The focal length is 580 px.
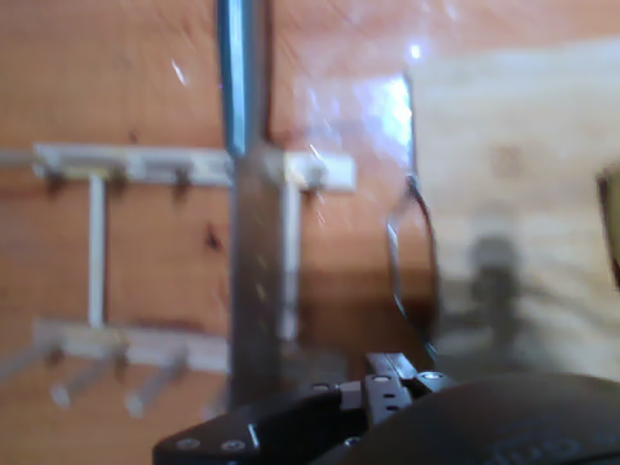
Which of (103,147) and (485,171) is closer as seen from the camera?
(485,171)

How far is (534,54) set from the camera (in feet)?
1.168

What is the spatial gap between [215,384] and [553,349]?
8.65 inches

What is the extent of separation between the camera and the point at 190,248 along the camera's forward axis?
39.7 centimetres

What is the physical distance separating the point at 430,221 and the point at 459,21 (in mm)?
127

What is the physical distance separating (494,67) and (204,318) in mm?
245

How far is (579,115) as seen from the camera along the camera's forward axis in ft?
1.166

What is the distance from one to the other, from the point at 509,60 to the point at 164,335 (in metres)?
0.282

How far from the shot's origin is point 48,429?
413mm

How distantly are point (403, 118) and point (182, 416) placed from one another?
0.828 ft

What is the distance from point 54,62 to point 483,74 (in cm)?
28.2

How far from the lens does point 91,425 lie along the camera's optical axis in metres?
0.410

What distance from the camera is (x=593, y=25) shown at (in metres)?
0.366

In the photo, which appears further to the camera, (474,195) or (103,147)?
(103,147)

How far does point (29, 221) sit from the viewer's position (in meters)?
0.404

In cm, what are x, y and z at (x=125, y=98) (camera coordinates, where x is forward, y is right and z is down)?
(39.3, -12.5, -9.1)

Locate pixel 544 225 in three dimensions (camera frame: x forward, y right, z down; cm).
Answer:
(36.1, 14.2, -0.4)

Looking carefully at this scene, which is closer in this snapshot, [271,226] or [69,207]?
[271,226]

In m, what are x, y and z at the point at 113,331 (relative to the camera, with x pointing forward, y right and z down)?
(0.398, -0.136, 0.068)

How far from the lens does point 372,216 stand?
385 millimetres

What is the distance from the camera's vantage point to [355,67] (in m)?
0.380
